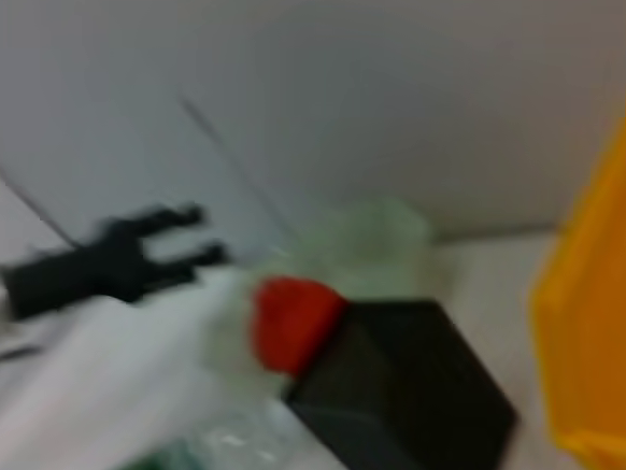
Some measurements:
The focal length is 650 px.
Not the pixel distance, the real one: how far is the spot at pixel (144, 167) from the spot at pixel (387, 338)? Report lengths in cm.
distance from the spot at pixel (144, 167) to the spot at pixel (387, 338) is roughly 46.1 centimeters

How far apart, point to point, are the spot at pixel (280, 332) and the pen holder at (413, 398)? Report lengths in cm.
The Euclidean distance from the spot at pixel (280, 332) to the pen holder at (413, 398) measures 20.4 centimeters.

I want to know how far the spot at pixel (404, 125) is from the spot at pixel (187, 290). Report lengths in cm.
From the spot at pixel (404, 125) to the spot at pixel (187, 290) it is 44.4 centimeters.

